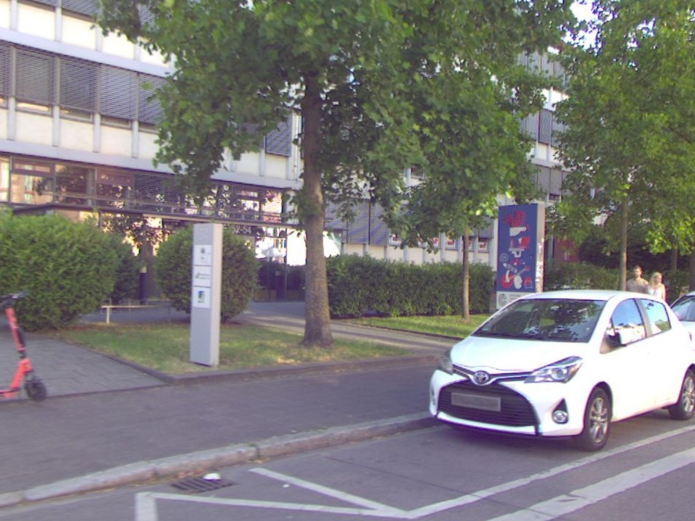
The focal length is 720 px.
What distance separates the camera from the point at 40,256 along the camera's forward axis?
12.3 metres

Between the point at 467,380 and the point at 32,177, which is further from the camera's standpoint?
the point at 32,177

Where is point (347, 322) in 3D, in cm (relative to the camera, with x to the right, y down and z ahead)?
(-3, 156, 1883)

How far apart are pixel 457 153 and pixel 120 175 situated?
16768 mm

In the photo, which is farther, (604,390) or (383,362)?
(383,362)

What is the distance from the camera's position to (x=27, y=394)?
757 cm

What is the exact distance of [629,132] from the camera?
750 inches

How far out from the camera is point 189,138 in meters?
9.68

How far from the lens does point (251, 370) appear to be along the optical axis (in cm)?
1015

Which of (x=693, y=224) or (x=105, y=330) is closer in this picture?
(x=105, y=330)

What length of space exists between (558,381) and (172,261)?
10.6m

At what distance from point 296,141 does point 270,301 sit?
12928mm

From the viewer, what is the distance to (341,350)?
40.9 feet

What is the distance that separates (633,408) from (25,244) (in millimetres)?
10032

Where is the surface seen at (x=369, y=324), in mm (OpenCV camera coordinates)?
(531, 1576, 18400)

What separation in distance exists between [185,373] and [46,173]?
15.8 m

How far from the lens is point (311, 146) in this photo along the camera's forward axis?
12.5m

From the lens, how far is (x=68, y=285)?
40.9ft

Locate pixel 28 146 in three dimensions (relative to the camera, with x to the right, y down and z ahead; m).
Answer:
(-10.11, -3.50, 22.18)

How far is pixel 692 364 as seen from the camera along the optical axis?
9.03 m

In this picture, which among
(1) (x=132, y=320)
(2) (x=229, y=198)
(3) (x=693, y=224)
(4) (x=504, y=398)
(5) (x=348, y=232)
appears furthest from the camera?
(5) (x=348, y=232)

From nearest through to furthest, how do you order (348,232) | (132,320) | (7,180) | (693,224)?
(132,320), (7,180), (693,224), (348,232)

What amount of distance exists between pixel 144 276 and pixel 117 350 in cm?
937
